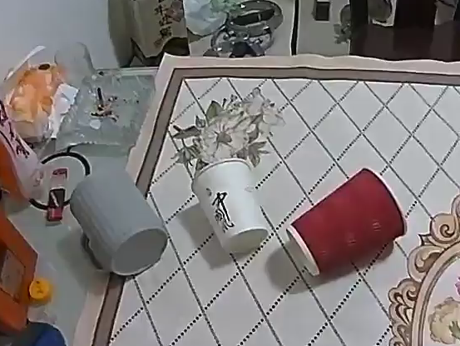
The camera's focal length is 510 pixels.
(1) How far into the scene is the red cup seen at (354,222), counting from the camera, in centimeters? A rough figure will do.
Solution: 52 cm.
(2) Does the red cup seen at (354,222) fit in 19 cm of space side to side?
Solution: Yep.
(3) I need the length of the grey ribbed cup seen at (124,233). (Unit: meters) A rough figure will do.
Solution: 0.12 m.
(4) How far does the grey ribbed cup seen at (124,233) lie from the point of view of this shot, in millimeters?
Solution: 522 mm.
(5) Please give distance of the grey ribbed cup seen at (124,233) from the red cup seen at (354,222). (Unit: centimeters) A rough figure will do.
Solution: 24 cm.
